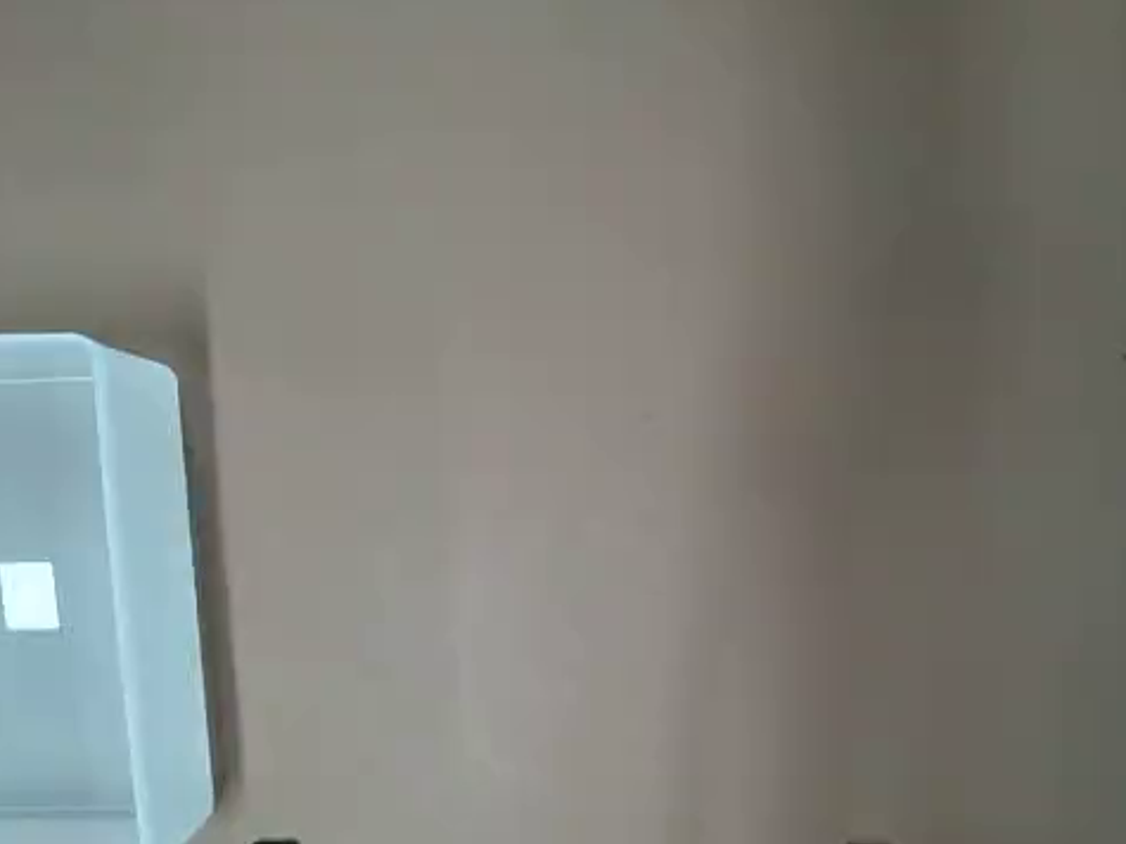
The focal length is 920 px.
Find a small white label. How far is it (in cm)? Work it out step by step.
Location: (27, 596)
Endpoints: (25, 562), (32, 631)
Span in pixels = √((32 - 25)² + (631 - 562)²) = 69 px
Actual span ≈ 4.6 cm
Distance = focal length · actual span / span in pixels = 920 · 4.6 / 69 = 61.3 cm
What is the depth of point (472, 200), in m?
0.57
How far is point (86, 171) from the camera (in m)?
0.57
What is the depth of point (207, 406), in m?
0.59
